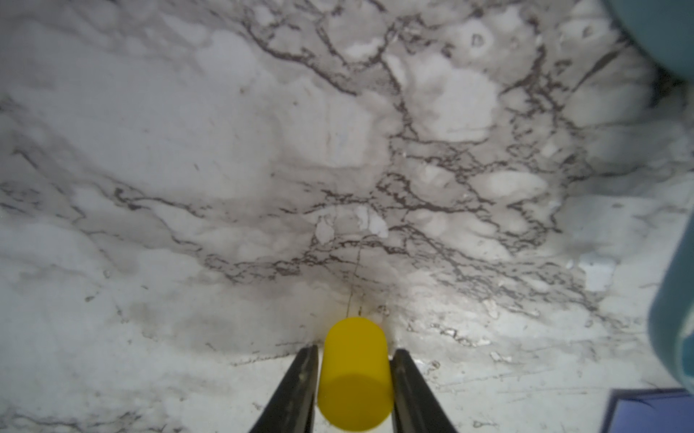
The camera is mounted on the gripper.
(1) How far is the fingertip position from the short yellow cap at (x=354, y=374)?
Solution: 0.8 inches
